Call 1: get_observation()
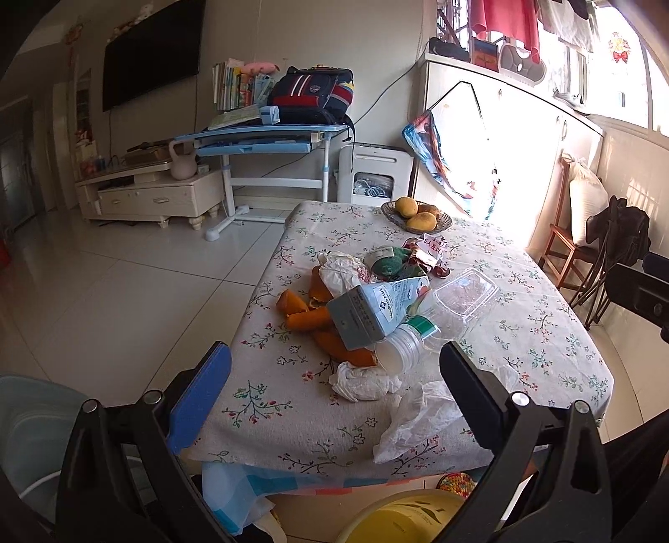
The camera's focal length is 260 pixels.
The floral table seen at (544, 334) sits 25 cm from the camera.
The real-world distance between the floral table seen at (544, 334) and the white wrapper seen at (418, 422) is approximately 24 cm.
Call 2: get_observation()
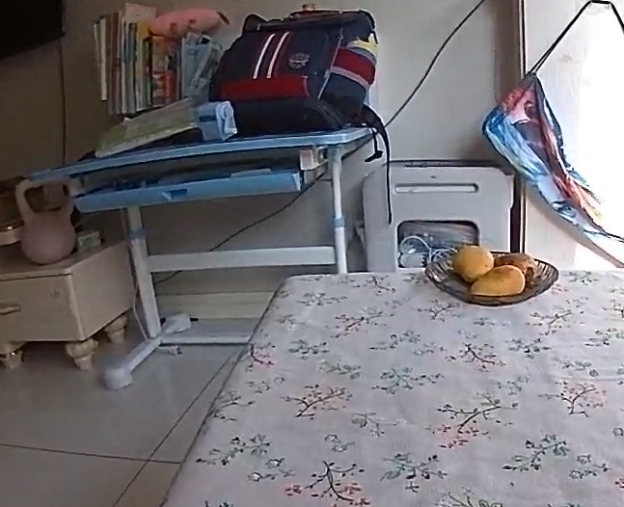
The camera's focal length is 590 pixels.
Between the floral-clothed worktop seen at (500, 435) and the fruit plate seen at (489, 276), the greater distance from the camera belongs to the fruit plate.
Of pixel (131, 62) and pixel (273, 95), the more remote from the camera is pixel (131, 62).
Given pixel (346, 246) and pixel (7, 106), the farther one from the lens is pixel (7, 106).
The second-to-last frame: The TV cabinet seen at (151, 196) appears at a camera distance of 126 cm.
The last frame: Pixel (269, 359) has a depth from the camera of 52 cm.
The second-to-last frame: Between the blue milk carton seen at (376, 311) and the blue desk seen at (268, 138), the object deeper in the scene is the blue desk.
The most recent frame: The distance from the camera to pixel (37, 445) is 122 cm.
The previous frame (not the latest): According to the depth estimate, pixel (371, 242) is 43 cm from the camera.
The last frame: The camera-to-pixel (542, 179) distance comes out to 127 cm.
